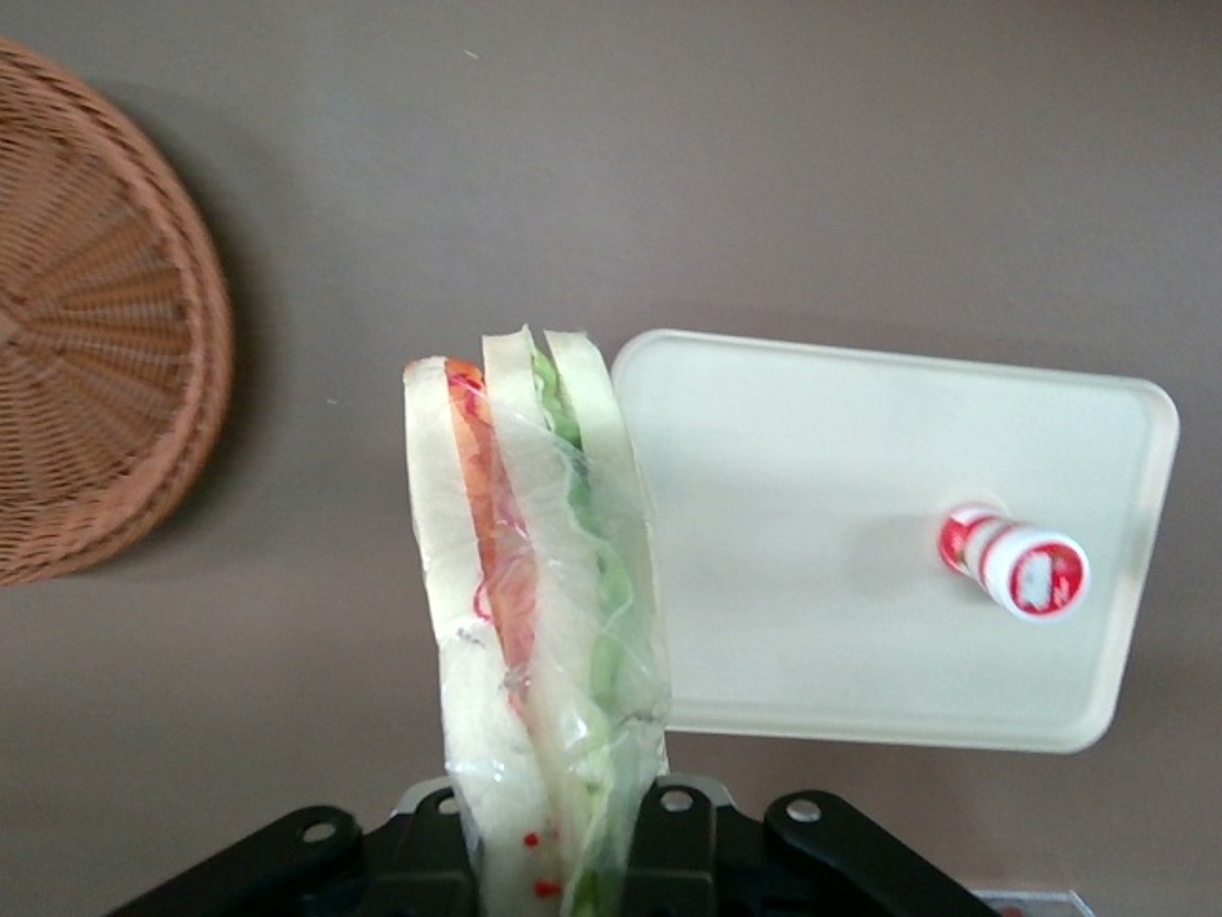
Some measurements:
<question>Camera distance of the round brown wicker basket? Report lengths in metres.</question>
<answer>about 0.431 metres</answer>
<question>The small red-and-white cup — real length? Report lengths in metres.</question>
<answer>about 0.090 metres</answer>
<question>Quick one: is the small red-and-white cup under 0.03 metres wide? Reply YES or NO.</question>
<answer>NO</answer>
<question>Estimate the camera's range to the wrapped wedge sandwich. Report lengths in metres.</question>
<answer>about 0.127 metres</answer>
